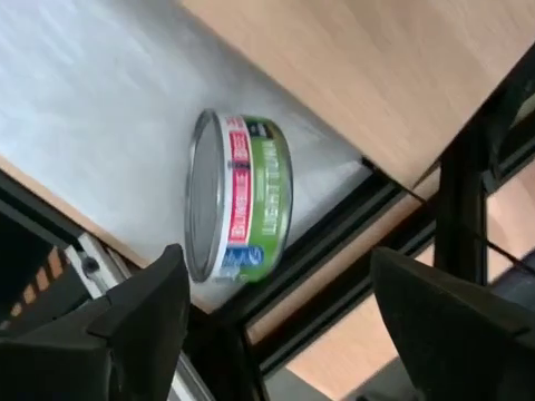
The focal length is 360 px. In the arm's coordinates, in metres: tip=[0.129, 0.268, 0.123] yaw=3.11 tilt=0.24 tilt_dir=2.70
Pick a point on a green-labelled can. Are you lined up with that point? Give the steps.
Green-labelled can: at (240, 179)
Spot straight below the gripper: (249, 189)
Gap right in the picture ≈ -0.004 m
Gap up in the picture ≈ 0.005 m
Picture right, in the arm's axes = (cos(yaw), sin(yaw)) = (cos(3.11), sin(3.11)) = (-1.000, 0.032)
Picture up, in the arm's axes = (-sin(yaw), cos(yaw)) = (-0.032, -1.000)
Move = gap right * picture right + gap up * picture up = -0.004 * (-1.000, 0.032) + 0.005 * (-0.032, -1.000) = (0.004, -0.005) m
Goal = tip + move = (0.129, 0.268) + (0.004, -0.005) = (0.133, 0.263) m
Length of the move = sqrt(0.004^2 + (-0.005)^2) = 0.006 m
Lined up (within 0.02 m)? 0.006 < 0.02, so yes
